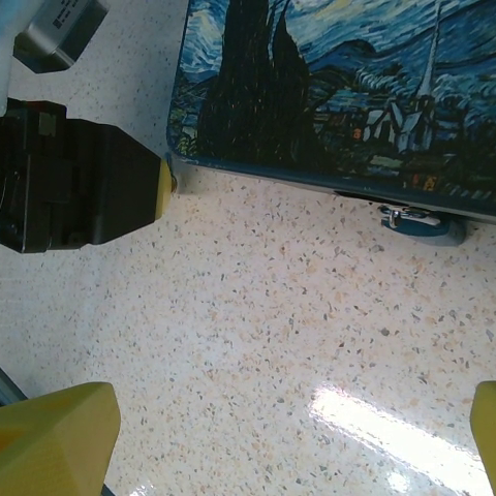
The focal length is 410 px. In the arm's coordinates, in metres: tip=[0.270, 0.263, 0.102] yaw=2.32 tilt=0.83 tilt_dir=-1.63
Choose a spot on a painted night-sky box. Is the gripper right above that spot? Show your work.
Painted night-sky box: pixel (483, 100)
Where the gripper would land: (427, 353)
Error right in the image: about 0.041 m
Error up in the image: about 0.066 m
Image right, in the arm's axes = (cos(yaw), sin(yaw)) = (cos(2.32), sin(2.32)) = (-0.681, 0.732)
Image up, in the arm's axes = (-sin(yaw), cos(yaw)) = (-0.732, -0.681)
Move = error right * image right + error up * image up = 0.041 * (-0.681, 0.732) + 0.066 * (-0.732, -0.681) = (-0.076, -0.015) m
Goal = tip + move = (0.270, 0.263) + (-0.076, -0.015) = (0.194, 0.248) m
Length of the move = sqrt((-0.076)^2 + (-0.015)^2) = 0.077 m
Lined up (within 0.02 m)? 0.077 >= 0.02, so no
